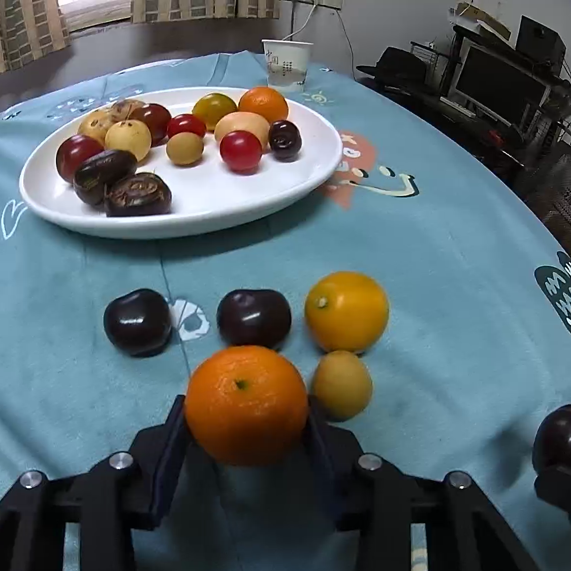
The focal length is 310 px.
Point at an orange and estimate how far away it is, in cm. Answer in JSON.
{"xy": [245, 398], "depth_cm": 9.6}
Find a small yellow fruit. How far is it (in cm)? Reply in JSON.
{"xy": [341, 381], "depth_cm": 11.1}
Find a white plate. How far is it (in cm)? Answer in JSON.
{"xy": [214, 198], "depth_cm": 19.4}
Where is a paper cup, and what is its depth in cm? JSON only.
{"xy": [288, 58], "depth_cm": 30.8}
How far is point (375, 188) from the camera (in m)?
0.22
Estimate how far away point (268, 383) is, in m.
0.10
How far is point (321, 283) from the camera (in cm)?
12.9
